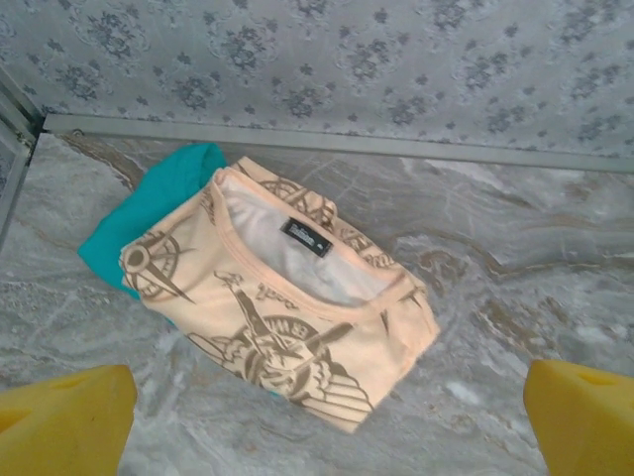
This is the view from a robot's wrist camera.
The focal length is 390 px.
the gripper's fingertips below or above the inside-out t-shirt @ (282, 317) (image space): below
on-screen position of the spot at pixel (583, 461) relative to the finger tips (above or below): below
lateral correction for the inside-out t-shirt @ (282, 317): left
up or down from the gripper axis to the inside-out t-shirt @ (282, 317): down
